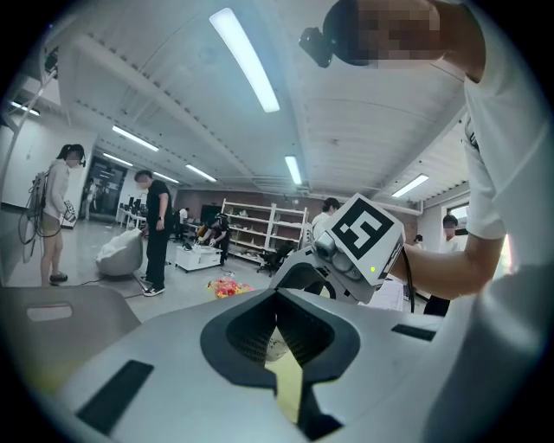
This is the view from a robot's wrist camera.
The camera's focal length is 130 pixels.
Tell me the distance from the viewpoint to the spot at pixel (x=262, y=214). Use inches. approximately 185.3 in
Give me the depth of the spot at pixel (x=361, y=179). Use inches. approximately 121.9 in
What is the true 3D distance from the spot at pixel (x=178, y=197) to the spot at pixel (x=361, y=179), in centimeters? approximately 769.9 cm
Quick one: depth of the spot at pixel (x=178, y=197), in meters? approximately 5.707 m
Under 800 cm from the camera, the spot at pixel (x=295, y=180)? yes
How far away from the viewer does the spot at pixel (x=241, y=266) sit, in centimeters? approximately 365.5 cm
